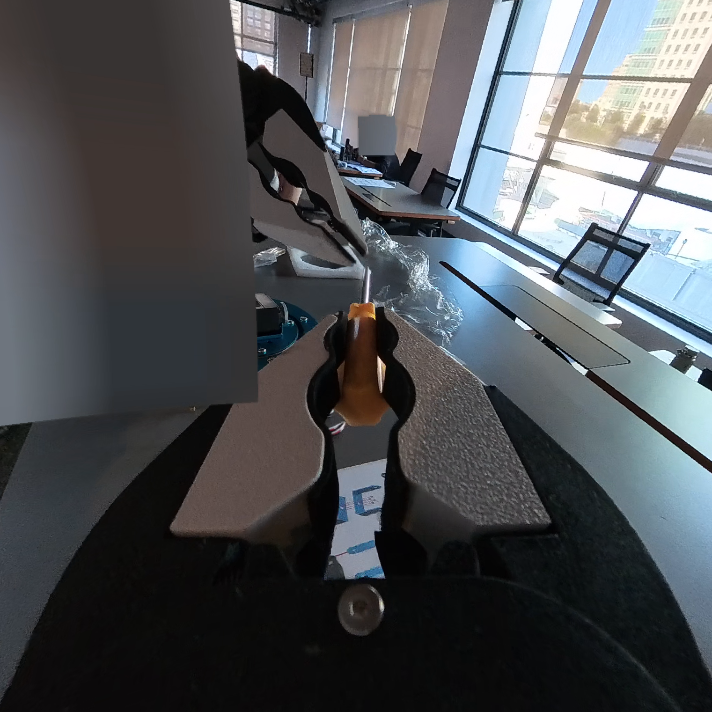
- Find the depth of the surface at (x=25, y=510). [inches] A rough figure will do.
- About 10 inches.
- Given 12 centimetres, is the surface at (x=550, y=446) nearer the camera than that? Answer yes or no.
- Yes.
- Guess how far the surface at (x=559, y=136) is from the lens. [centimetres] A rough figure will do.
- About 385 centimetres.
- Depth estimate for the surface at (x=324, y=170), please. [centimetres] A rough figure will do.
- About 22 centimetres.
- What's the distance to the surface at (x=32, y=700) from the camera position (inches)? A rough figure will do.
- About 2 inches.
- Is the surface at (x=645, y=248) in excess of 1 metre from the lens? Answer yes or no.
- Yes.
